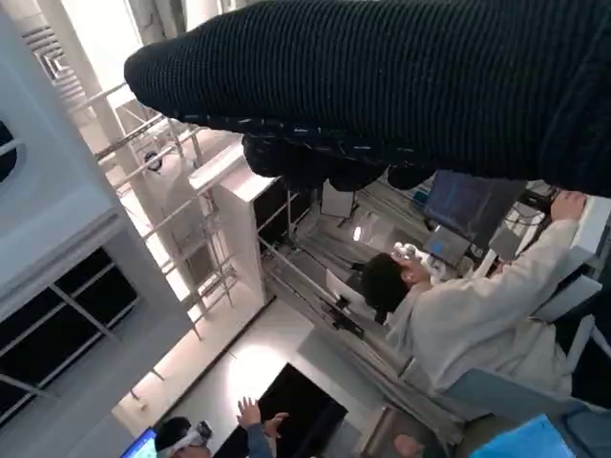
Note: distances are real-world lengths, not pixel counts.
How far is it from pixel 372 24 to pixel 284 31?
0.052 feet

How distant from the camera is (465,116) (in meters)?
0.06

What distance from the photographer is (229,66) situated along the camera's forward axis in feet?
0.25

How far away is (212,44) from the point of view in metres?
0.08

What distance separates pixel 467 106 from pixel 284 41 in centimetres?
3.4

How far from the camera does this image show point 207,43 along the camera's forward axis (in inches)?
3.03

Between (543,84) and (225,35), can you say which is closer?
(543,84)

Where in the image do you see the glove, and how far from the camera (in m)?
(401,87), 0.063 m

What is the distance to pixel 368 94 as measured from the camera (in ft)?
0.22

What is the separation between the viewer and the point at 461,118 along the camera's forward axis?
61mm

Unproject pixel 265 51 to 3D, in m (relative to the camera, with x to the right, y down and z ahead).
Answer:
(-0.007, -0.033, 0.071)

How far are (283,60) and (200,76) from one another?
2.0 centimetres

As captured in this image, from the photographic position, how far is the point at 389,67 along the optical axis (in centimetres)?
6.3

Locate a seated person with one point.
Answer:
(477, 315)

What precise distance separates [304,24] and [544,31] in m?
0.04

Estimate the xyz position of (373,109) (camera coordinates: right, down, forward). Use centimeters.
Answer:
(1.2, -2.0, 6.6)

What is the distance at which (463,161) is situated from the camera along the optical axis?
0.214 ft
